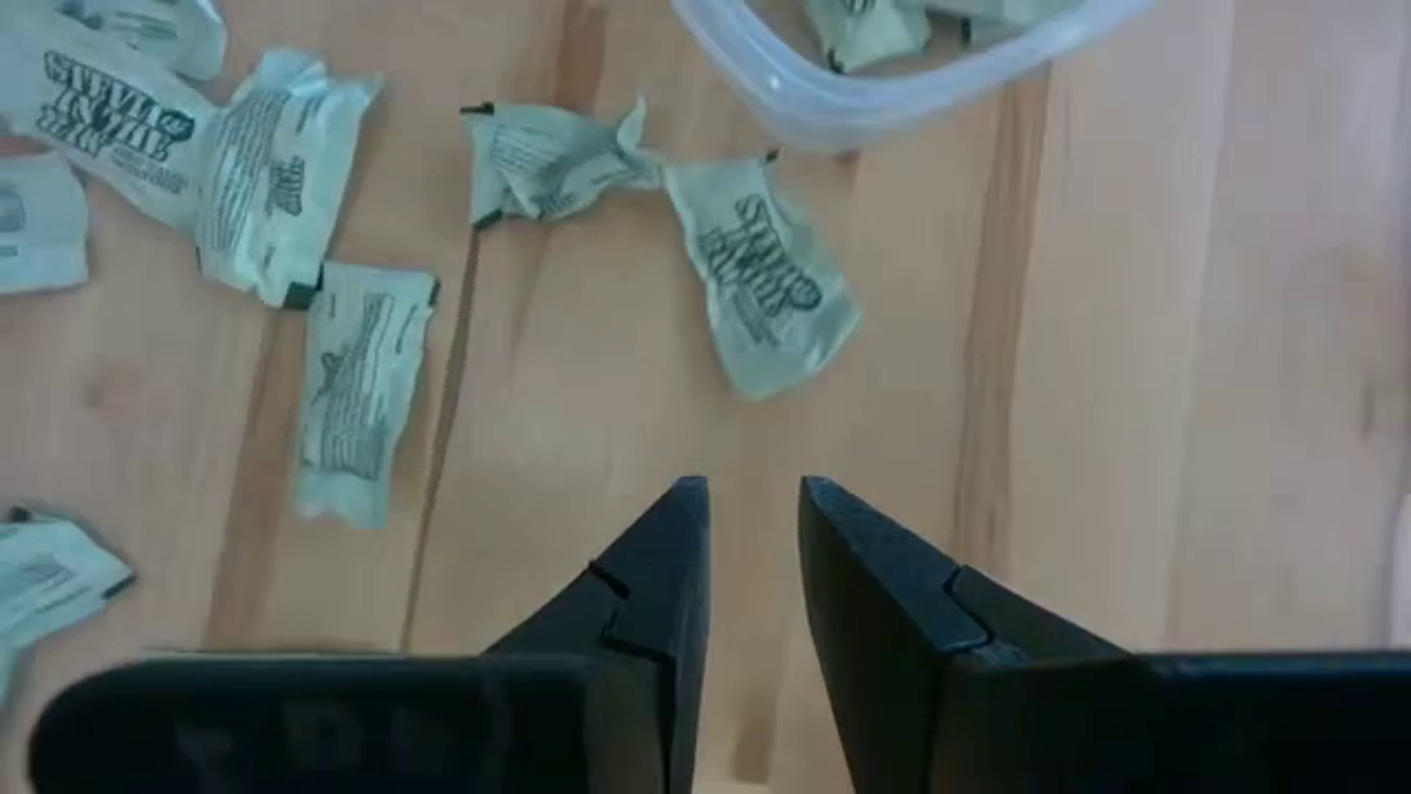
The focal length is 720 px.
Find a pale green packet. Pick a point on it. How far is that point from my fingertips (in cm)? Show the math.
Where the fingertips would meet: at (769, 517), depth ≈ 10.9 cm
Pale green packet: at (785, 318), depth ≈ 16.0 cm
Forward = object depth − fingertip depth = 16.0 − 10.9 = 5.1 cm
Right of the fingertips ≈ 0.9 cm
Down from the fingertips ≈ -3.5 cm
Total distance = √(forward² + right² + down²) = √(5.1² + 0.9² + (-3.5)²) = 6.3 cm
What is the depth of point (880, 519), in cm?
9.0
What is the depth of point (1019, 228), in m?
0.17
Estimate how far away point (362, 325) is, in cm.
15.8
